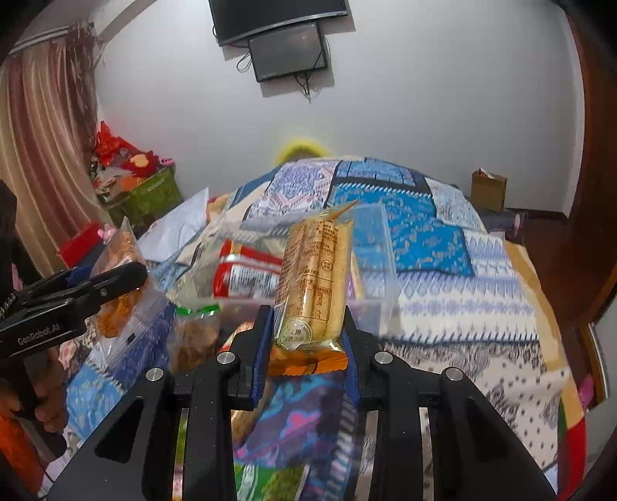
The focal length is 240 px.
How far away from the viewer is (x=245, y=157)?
141.7 cm

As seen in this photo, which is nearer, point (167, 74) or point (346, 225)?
point (346, 225)

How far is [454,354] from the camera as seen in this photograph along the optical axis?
195 millimetres

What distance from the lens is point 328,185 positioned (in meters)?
0.52

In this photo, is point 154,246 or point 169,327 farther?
point 154,246

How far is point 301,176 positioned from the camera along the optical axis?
0.56 meters

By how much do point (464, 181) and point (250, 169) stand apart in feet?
4.56

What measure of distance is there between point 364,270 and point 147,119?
6.187ft

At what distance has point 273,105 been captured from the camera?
3.849 ft

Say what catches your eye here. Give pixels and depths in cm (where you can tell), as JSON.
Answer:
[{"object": "tan biscuit pack", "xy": [312, 285], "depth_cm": 11.1}, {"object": "patterned bedspread", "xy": [463, 308], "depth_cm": 23.0}, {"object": "clear plastic bin", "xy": [380, 270]}, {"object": "red-and-white packet", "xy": [247, 272], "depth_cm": 28.5}]

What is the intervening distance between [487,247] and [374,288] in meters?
0.22

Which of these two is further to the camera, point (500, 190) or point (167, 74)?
point (167, 74)

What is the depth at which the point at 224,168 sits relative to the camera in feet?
4.92

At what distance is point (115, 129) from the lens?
1.35 m

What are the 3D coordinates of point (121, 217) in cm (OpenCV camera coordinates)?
(-126.7, -27.1, 131.6)

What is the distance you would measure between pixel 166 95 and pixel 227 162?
0.71 m

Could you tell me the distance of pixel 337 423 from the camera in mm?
173

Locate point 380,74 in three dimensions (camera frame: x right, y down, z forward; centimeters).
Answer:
(41.8, -95.5, 93.7)
